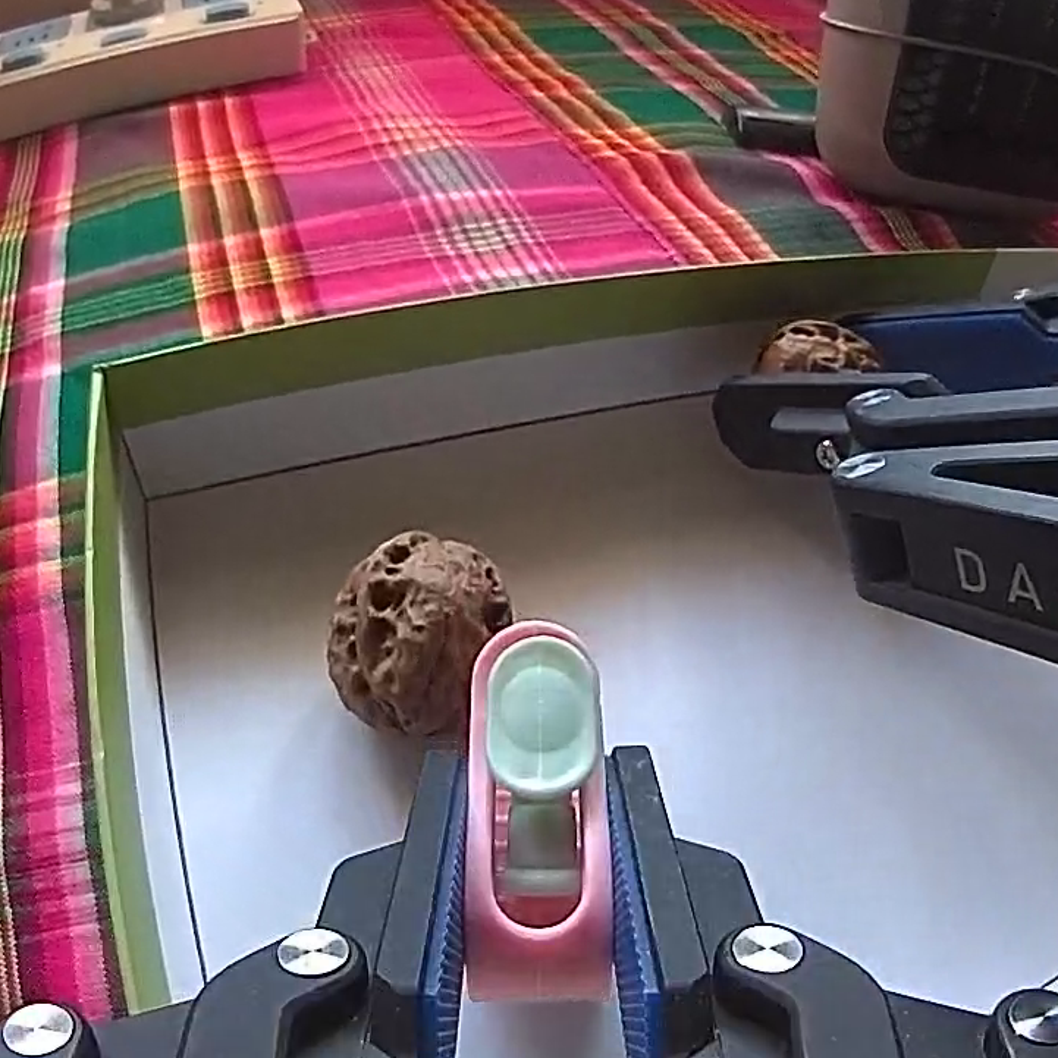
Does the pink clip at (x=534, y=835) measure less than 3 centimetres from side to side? Yes.
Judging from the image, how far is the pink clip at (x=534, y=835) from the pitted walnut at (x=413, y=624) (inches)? 1.4 inches.
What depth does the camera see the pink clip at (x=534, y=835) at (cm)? 10.4 centimetres.
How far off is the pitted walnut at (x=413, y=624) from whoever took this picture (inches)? 4.9 inches.
